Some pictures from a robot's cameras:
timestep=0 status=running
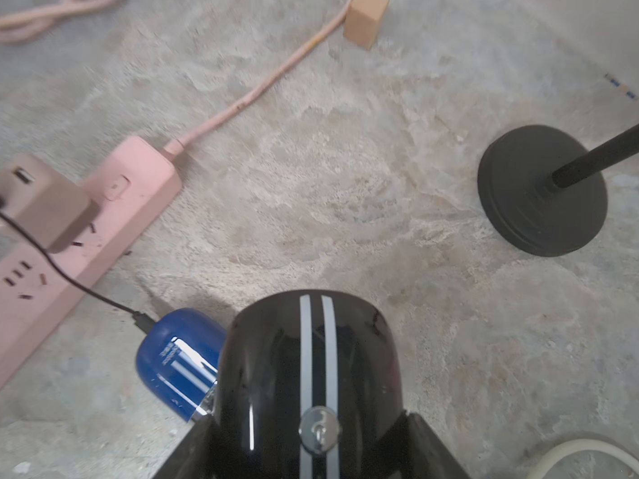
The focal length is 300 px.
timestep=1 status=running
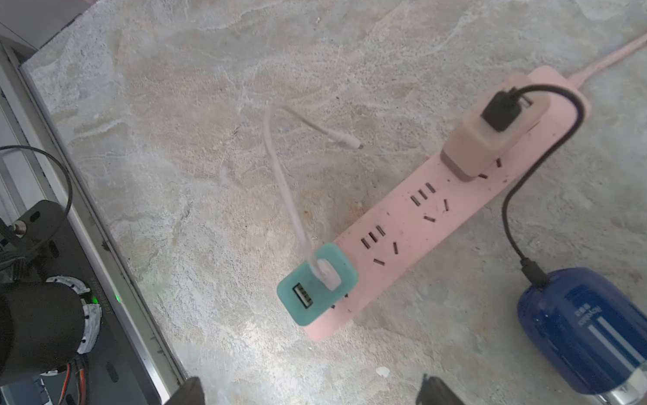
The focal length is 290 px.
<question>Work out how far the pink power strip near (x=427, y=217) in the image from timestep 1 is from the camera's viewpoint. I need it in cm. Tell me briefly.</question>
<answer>It's roughly 19.3cm from the lens.</answer>
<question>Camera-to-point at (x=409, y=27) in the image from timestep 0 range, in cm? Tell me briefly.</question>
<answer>That's 32.3cm.</answer>
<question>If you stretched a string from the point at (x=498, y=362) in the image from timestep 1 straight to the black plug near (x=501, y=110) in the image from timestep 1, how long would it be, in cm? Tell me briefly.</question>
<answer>About 15.6cm, straight-line.</answer>
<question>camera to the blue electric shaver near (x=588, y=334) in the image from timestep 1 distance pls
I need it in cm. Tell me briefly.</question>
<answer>Looks like 16.8cm.</answer>
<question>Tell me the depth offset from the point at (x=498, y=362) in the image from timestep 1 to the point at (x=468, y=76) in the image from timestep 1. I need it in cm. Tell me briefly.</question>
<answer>It's 4.3cm farther away.</answer>
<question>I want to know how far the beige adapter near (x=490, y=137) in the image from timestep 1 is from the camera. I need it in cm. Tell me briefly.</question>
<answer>Approximately 15.4cm.</answer>
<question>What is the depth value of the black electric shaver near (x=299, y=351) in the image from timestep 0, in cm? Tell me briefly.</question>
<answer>Roughly 8.0cm.</answer>
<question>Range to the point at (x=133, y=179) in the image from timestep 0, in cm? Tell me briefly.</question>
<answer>Looks like 21.5cm.</answer>
